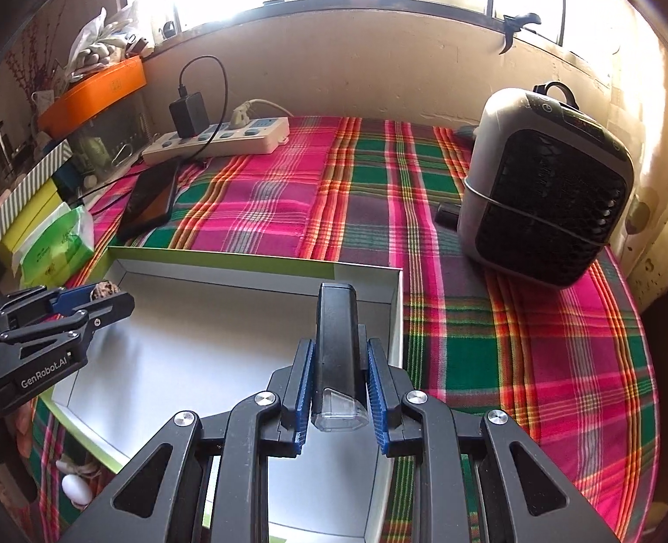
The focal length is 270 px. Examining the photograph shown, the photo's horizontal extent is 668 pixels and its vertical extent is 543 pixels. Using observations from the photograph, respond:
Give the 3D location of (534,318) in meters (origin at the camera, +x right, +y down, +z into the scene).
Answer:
(0.147, 0.034, 0.154)

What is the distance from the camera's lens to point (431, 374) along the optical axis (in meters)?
0.139

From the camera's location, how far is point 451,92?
337mm

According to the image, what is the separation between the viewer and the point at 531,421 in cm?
11.0

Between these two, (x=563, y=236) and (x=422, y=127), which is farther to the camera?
(x=422, y=127)

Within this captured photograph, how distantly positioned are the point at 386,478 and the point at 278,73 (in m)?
0.524

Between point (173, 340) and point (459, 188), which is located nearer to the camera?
point (173, 340)

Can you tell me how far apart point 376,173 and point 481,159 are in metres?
0.148

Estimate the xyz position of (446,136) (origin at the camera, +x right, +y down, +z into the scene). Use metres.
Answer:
(0.168, -0.206, 0.343)

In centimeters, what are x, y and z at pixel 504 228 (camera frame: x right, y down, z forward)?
(10.9, -2.9, 14.6)

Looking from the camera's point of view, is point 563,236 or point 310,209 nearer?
point 563,236

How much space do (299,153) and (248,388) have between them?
10.70 inches

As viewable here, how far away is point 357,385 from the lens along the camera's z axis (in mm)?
94

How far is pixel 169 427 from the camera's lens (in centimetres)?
5.5

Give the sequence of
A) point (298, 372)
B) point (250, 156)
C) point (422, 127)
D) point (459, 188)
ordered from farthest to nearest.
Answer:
point (422, 127) → point (250, 156) → point (459, 188) → point (298, 372)

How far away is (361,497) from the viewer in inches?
3.85

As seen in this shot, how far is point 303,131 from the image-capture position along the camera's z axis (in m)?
0.354

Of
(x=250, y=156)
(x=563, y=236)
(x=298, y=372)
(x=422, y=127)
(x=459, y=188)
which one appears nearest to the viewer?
(x=298, y=372)

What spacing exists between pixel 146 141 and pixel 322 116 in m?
0.399

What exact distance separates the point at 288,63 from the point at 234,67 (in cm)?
10.5

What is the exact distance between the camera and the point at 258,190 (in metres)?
0.255

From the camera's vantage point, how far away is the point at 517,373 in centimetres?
13.1

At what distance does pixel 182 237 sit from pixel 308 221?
0.389 feet
